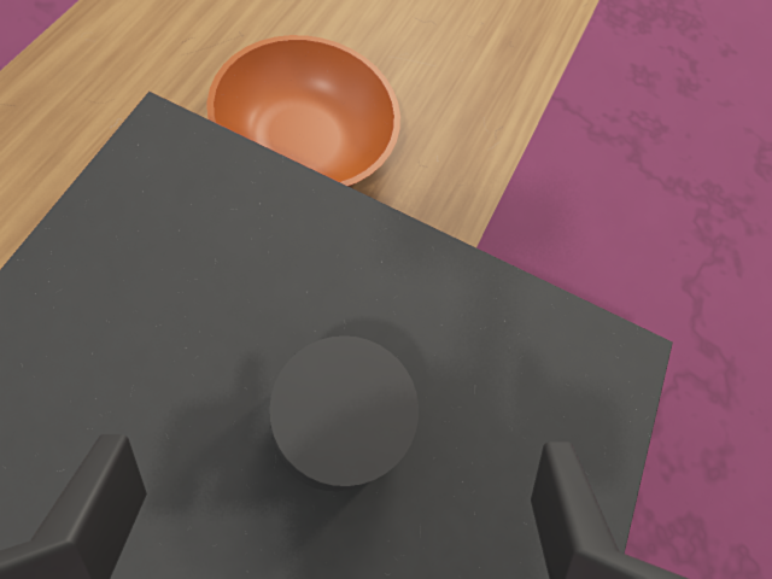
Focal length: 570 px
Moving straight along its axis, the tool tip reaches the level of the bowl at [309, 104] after 9 in.
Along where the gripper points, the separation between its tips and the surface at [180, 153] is 5 in.
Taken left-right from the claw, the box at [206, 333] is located 2 in to the left.
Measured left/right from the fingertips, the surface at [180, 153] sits 3 in to the left.
